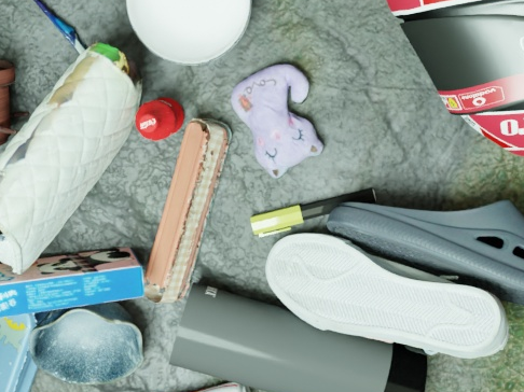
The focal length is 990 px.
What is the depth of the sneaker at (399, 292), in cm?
93.8
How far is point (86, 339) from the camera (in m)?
0.927
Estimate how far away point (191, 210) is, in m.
0.935
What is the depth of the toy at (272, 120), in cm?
94.5
